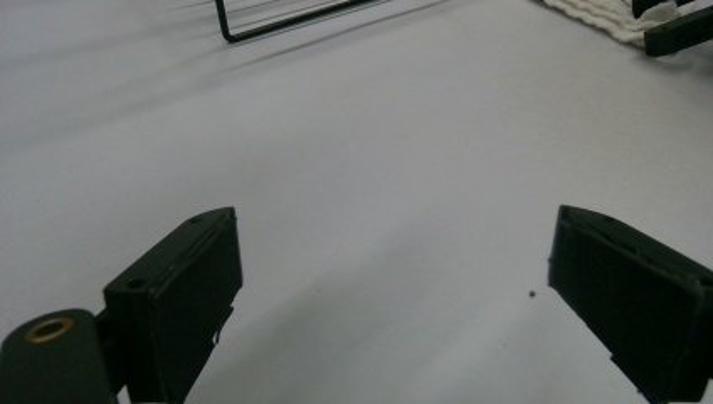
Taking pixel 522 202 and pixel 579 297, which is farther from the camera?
pixel 522 202

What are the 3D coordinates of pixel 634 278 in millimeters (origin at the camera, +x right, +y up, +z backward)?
(53, -15, -69)

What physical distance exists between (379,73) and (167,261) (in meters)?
0.19

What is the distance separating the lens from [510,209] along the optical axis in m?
0.18

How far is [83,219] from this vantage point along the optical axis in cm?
14.6

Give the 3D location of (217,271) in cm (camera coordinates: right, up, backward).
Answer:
(-3.1, -1.5, -8.0)

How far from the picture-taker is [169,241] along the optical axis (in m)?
0.07

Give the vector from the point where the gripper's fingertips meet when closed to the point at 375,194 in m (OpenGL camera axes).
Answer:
(-0.001, 0.011, -0.059)

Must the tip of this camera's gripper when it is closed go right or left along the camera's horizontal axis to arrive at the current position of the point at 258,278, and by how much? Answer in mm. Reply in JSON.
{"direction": "left", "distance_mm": 48}

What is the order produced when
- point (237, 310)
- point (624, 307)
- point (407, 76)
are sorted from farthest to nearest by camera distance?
point (407, 76) > point (237, 310) > point (624, 307)

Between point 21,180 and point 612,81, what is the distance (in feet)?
1.15

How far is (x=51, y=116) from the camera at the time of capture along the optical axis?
175mm

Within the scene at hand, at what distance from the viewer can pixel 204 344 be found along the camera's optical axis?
75 mm

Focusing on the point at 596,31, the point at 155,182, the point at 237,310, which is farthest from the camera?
the point at 596,31

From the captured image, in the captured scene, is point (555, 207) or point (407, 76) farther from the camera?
point (407, 76)

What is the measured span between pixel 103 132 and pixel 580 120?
0.27 meters

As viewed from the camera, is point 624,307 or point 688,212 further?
point 688,212

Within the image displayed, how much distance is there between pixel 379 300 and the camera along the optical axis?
0.14m

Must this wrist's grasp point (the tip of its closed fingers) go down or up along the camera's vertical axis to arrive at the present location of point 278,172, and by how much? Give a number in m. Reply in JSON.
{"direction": "up", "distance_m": 0.021}

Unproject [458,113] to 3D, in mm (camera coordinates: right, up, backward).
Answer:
(60, 52, -215)

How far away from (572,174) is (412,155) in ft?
0.29

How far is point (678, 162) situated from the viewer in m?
0.21

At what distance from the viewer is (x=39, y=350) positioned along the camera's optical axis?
2.11 inches

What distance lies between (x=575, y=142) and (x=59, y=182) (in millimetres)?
264

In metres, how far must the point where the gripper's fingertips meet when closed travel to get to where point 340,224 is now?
0.05

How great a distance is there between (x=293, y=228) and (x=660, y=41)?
12.12 inches

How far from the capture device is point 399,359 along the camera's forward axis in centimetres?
12.9
